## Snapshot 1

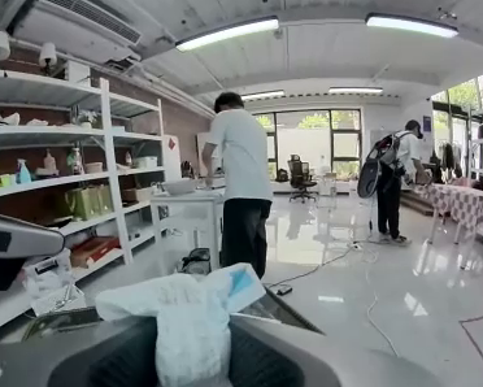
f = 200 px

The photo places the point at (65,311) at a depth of 0.31 m.
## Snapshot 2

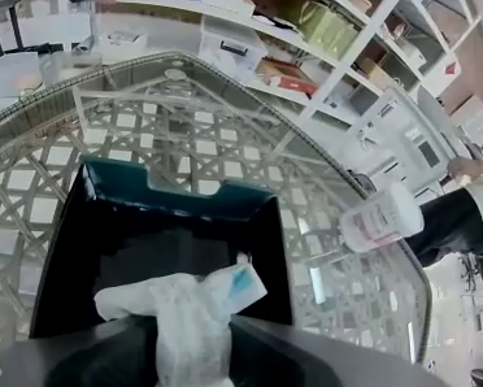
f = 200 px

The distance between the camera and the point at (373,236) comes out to 0.20 m.
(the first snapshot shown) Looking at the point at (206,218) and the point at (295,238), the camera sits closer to the point at (206,218).
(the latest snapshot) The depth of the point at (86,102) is 0.18 m.
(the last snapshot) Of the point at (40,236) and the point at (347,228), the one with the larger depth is the point at (347,228).
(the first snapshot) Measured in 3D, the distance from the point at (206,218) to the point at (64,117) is 2.03 m.
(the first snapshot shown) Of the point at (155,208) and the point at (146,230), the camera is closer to the point at (155,208).
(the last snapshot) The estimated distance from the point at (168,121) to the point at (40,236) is 0.18 m.
